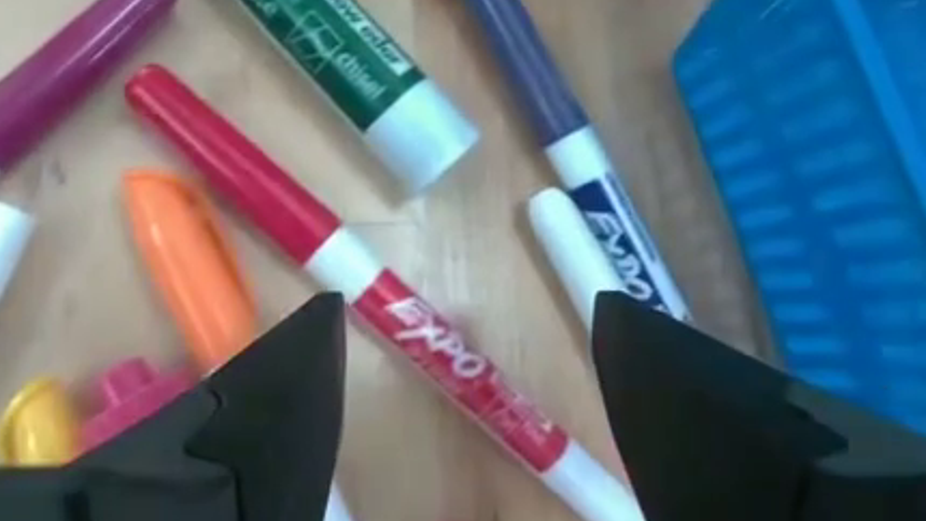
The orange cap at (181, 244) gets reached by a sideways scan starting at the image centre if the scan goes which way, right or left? left
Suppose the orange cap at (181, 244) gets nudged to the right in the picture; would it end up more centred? yes
